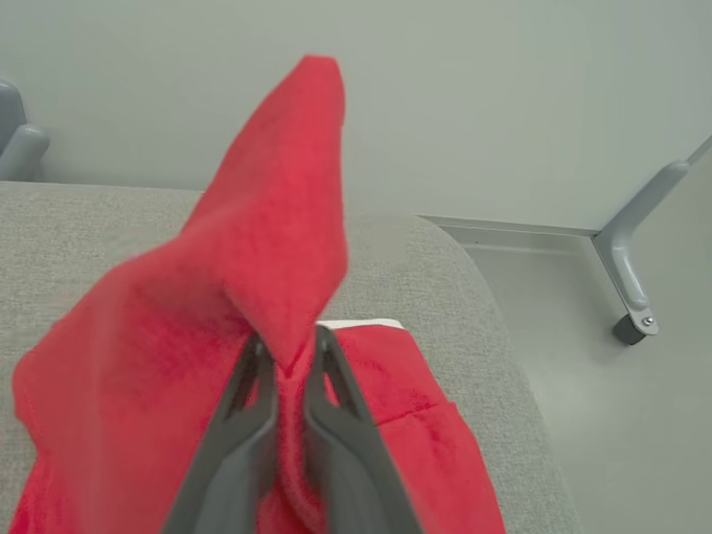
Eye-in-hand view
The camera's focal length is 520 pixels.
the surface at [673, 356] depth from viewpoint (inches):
42.0
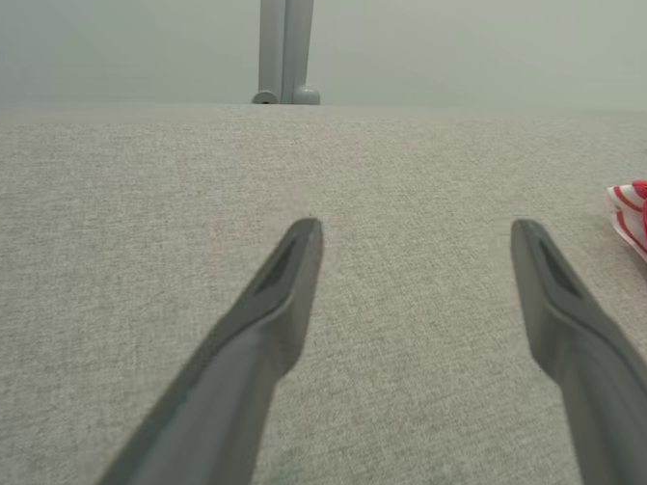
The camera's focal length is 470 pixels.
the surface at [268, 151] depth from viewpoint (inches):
11.6
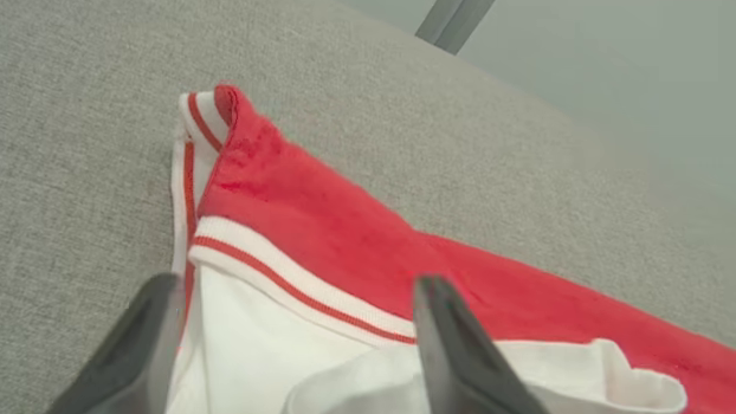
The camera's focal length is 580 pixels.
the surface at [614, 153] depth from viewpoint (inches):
18.6
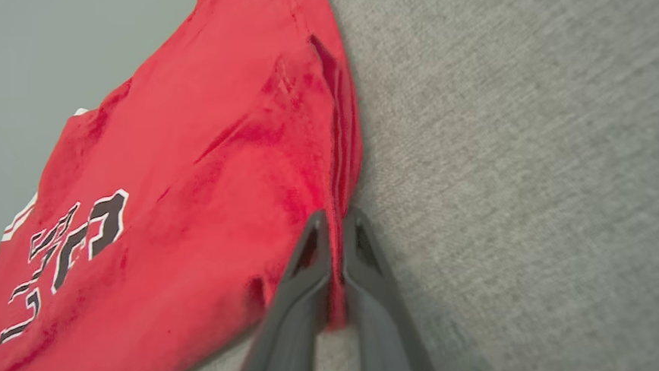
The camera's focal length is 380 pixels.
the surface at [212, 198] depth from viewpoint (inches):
5.4
